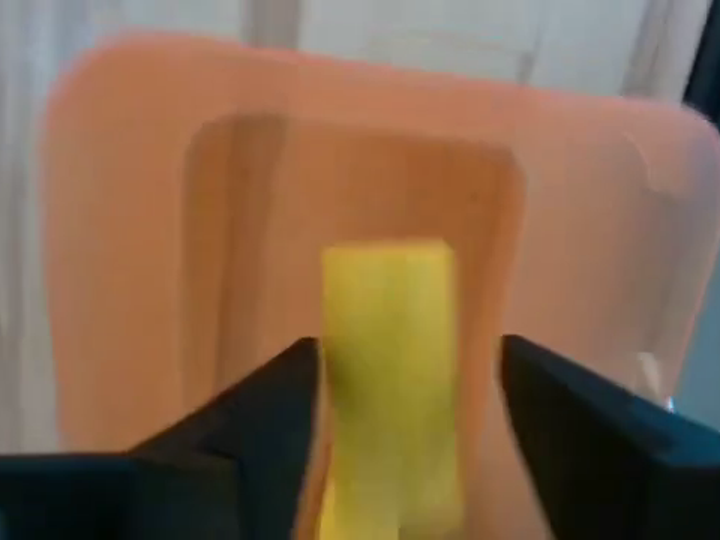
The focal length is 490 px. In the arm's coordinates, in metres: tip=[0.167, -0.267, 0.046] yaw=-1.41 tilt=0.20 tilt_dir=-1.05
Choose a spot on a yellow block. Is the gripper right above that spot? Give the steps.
Yellow block: pixel (389, 374)
Where the gripper would land: (408, 360)
Offset right in the picture ≈ -0.007 m
Offset up in the picture ≈ 0.003 m
Picture right, in the arm's axes = (cos(yaw), sin(yaw)) = (cos(-1.41), sin(-1.41)) = (0.160, -0.987)
Picture up, in the arm's axes = (-sin(yaw), cos(yaw)) = (0.987, 0.160)
Move = offset right * picture right + offset up * picture up = -0.007 * (0.160, -0.987) + 0.003 * (0.987, 0.160) = (0.002, 0.007) m
Goal = tip + move = (0.167, -0.267) + (0.002, 0.007) = (0.169, -0.260) m
Distance to move = sqrt(0.002^2 + 0.007^2) = 0.007 m
Lined up (within 0.02 m)? 0.007 < 0.02, so yes
